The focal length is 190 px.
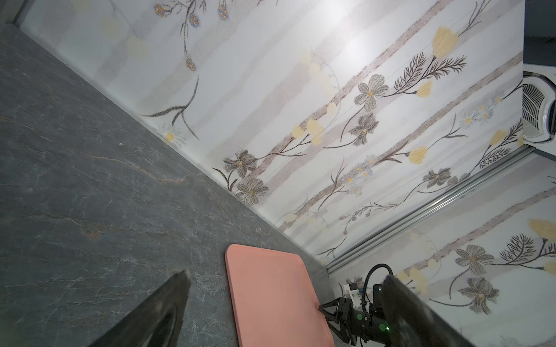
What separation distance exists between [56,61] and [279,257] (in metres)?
0.659

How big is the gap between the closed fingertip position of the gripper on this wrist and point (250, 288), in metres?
0.398

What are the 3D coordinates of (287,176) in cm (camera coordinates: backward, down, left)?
(-67.3, 1.7, -1.2)

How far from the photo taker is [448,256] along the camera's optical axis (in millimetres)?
732

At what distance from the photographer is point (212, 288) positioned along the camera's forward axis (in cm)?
35.9

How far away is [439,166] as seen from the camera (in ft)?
2.522

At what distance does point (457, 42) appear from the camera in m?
0.541

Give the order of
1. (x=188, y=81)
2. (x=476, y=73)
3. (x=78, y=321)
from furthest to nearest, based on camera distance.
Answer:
(x=476, y=73) → (x=188, y=81) → (x=78, y=321)

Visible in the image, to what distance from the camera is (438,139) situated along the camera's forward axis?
704mm

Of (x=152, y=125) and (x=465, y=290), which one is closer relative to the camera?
(x=152, y=125)

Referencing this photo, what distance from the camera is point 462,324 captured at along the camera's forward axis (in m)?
0.616

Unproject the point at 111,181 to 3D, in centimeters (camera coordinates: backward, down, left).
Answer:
(-32.1, 1.5, 28.6)

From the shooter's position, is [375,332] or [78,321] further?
[375,332]

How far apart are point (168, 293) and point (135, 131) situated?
18.29 inches

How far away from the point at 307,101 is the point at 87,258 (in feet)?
1.725

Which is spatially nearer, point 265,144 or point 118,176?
point 118,176

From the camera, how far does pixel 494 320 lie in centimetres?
58.3

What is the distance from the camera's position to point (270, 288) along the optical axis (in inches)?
19.31

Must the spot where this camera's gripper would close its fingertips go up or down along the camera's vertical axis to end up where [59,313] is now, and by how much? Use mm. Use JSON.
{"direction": "down", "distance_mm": 86}

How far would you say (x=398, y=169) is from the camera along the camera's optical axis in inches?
29.43

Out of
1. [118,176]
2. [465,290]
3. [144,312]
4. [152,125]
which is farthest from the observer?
[465,290]

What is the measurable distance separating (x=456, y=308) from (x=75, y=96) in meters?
1.142

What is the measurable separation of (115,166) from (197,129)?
0.223 metres

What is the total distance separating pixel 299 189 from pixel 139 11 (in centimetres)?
59.7

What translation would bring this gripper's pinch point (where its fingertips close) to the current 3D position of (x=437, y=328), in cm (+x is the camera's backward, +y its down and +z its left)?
(3.1, -0.3, -5.0)

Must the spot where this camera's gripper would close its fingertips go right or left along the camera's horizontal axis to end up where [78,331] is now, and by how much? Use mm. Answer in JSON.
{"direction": "left", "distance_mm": 216}

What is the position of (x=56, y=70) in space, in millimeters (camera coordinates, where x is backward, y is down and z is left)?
(-354, -172, 416)
